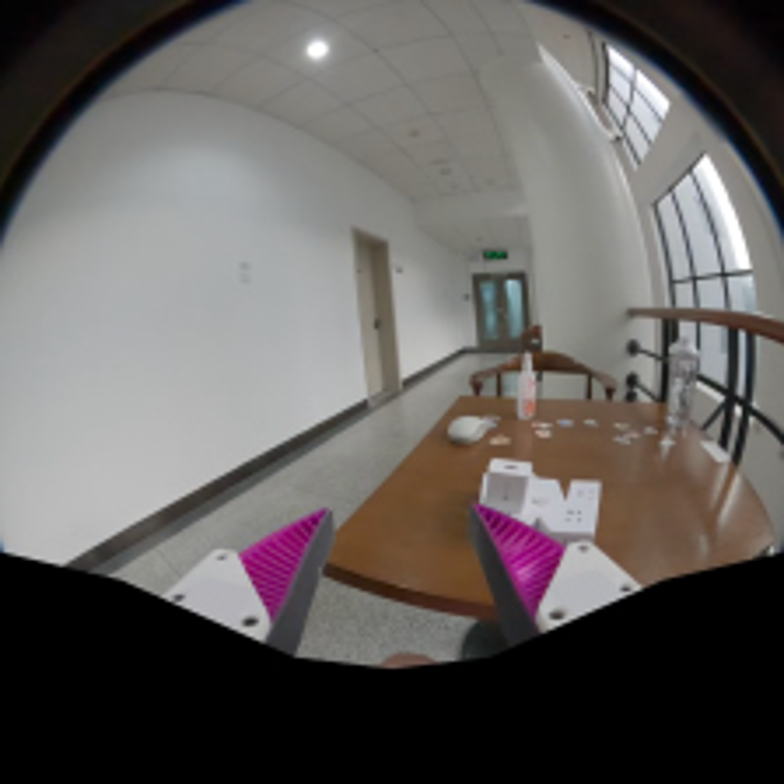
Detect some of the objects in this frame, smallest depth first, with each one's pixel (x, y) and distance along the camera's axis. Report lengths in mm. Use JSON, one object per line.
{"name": "white power socket", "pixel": [579, 516], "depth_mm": 266}
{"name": "white computer mouse", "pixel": [467, 428], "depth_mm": 576}
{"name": "clear plastic bottle", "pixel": [526, 393], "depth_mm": 645}
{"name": "wooden chair", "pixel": [540, 362], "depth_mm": 1259}
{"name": "brown door", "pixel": [376, 302], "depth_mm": 4032}
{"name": "glass double door", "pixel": [502, 309], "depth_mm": 6907}

